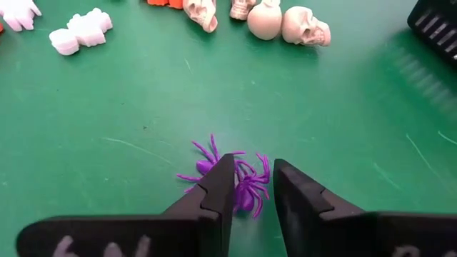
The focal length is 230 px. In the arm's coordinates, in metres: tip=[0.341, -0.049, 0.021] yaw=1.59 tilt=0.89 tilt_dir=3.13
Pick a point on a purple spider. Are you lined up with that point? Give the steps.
Purple spider: pixel (249, 187)
Spot straight below the gripper: (252, 172)
Gap right in the image ≈ -0.002 m
Gap up in the image ≈ -0.007 m
Image right, in the arm's axes = (cos(yaw), sin(yaw)) = (cos(1.59), sin(1.59)) = (-0.019, 1.000)
Image up, in the arm's axes = (-sin(yaw), cos(yaw)) = (-1.000, -0.019)
Move = gap right × image right + gap up × image up = -0.002 × (-0.019, 1.000) + (-0.007) × (-1.000, -0.019) = (0.007, -0.002) m
New position = tip + move = (0.341, -0.049) + (0.007, -0.002) = (0.348, -0.051) m
Distance to move = √(0.007² + (-0.002)²) = 0.007 m
Lined up (within 0.02 m)? 0.007 < 0.02, so yes
